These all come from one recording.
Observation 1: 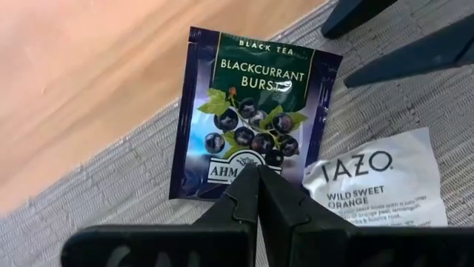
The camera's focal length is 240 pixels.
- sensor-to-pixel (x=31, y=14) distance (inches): 3.9
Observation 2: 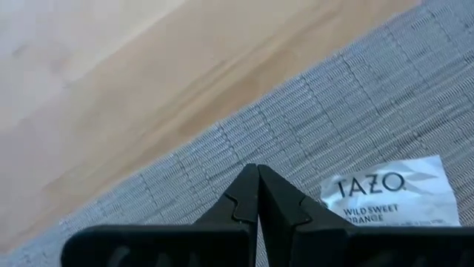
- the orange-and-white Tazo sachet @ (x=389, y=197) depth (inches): 4.8
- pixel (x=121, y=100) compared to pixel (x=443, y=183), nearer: pixel (x=443, y=183)
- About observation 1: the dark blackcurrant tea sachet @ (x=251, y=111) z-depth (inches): 4.1
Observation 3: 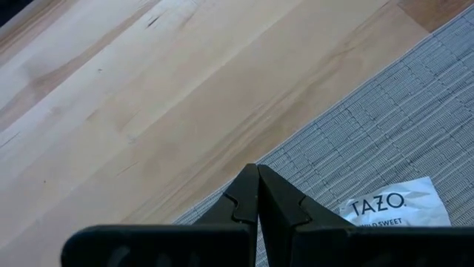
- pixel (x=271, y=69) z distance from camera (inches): 7.5
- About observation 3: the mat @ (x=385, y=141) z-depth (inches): 6.7
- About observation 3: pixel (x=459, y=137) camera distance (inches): 6.5
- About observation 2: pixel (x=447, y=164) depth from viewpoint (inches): 4.9
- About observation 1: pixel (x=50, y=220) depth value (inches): 4.4
